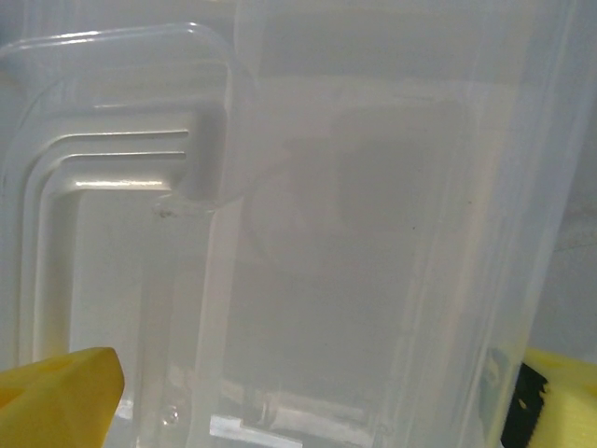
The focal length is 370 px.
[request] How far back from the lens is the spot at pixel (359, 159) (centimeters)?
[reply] 18.3 centimeters.
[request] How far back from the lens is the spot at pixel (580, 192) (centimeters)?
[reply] 16.7 centimeters.
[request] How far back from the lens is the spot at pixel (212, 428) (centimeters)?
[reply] 21.6 centimeters.
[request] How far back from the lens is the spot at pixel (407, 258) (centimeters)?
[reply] 18.3 centimeters.
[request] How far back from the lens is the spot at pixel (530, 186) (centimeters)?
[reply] 17.1 centimeters.
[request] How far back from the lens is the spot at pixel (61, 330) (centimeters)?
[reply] 23.7 centimeters.
